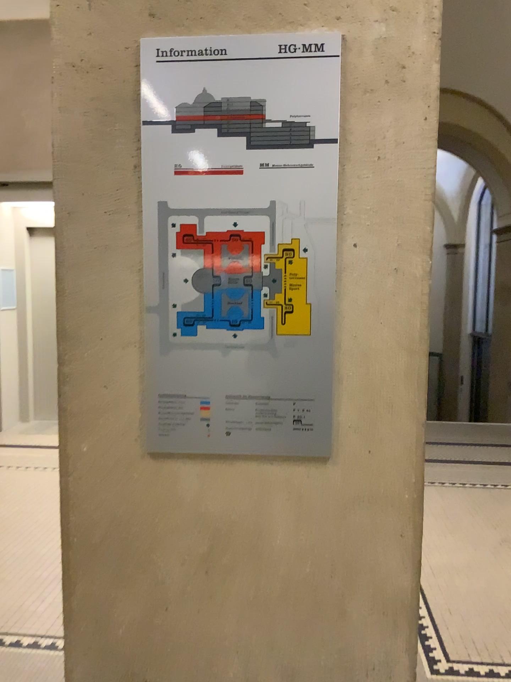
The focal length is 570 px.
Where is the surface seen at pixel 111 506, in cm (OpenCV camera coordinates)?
(-33, 40, 131)

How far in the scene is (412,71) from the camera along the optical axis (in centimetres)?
118

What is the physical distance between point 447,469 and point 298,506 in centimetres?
392

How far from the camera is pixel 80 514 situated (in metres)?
1.31

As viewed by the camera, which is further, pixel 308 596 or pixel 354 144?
pixel 308 596

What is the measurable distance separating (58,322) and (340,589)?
877mm

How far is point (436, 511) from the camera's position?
3.92 meters

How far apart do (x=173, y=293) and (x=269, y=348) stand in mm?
244

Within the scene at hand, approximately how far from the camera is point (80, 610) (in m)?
1.34

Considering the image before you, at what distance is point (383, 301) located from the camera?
4.02 ft

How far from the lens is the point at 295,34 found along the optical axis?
1.18 meters

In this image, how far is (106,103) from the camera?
4.05 feet

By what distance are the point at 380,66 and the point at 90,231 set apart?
2.34 feet

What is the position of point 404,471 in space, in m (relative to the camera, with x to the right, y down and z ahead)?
(0.33, 0.30, 1.25)

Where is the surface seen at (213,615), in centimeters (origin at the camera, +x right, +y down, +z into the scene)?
(-10, 65, 131)

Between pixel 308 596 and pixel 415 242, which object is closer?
pixel 415 242

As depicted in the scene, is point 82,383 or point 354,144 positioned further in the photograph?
point 82,383

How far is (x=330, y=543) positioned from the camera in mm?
1272

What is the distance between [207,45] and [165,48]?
92 mm

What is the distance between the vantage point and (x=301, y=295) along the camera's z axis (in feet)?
4.01

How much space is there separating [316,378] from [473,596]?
2251 millimetres
